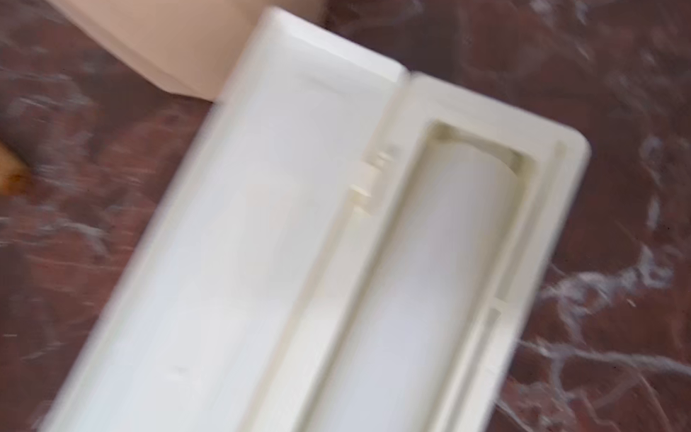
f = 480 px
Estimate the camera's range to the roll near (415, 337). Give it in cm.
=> 21.4 centimetres
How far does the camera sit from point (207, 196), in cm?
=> 22.7 centimetres
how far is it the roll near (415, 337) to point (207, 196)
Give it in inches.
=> 4.5 inches
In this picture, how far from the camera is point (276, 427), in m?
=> 0.198 metres
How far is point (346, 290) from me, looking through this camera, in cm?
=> 21.2 centimetres
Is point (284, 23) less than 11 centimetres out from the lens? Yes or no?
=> no
